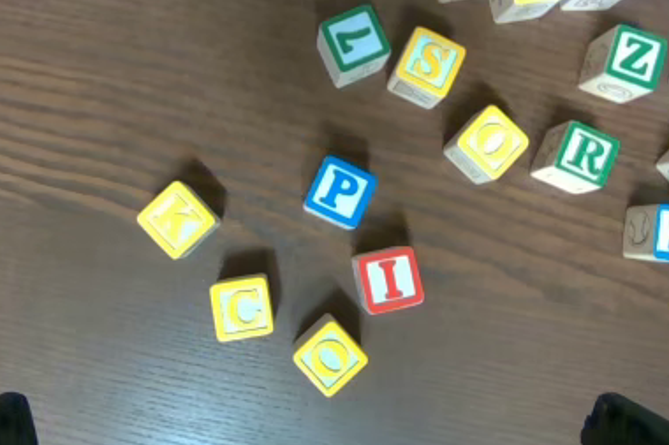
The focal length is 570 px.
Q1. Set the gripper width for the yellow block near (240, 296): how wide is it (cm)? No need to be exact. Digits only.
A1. 3

